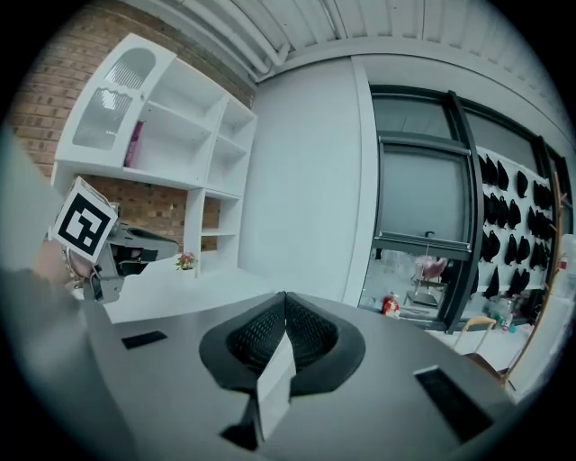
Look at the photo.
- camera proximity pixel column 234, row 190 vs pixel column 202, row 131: Pixel column 202, row 131.
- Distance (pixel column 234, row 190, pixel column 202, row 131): 42.7 cm.
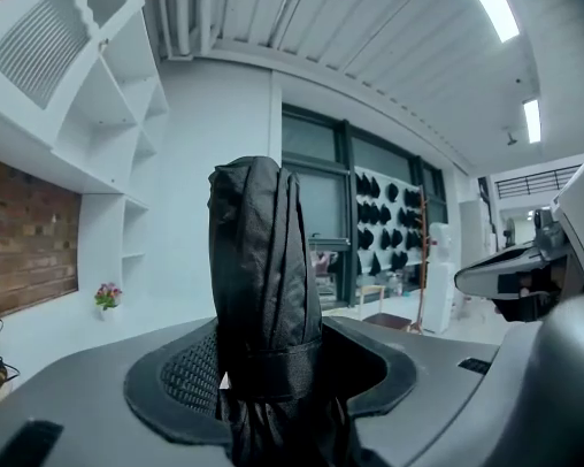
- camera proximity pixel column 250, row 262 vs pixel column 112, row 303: Pixel column 250, row 262.
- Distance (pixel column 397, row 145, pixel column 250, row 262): 314.5 cm.
